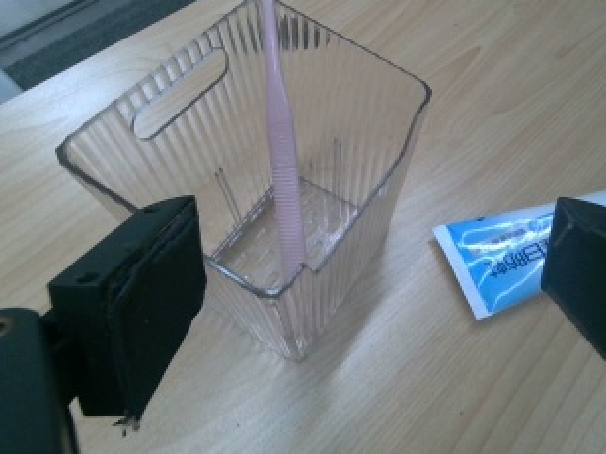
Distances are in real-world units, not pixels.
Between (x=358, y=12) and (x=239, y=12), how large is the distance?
22.0 cm

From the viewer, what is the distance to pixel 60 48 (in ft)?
4.344

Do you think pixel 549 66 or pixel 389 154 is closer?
pixel 389 154

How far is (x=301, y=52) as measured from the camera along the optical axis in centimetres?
19.5

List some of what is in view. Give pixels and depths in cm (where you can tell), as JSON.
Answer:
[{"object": "pink toothbrush", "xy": [281, 139], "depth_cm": 19.7}, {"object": "clear ribbed plastic bin", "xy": [255, 168]}]

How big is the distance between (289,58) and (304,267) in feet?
0.377

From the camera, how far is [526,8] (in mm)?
359

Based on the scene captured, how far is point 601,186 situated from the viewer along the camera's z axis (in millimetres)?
261

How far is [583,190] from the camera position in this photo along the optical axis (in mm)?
260

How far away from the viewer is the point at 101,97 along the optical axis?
0.329 meters

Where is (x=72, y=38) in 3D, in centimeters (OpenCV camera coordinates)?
(-68.0, -56.0, 134.3)

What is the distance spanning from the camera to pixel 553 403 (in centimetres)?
19.9

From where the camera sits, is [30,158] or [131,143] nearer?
[131,143]

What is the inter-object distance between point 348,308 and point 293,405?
0.056 metres

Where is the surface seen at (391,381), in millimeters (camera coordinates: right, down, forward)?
(45, 78, 211)

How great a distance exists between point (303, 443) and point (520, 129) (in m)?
0.246

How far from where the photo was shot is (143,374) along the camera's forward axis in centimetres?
7.5

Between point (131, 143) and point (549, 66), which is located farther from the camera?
point (549, 66)
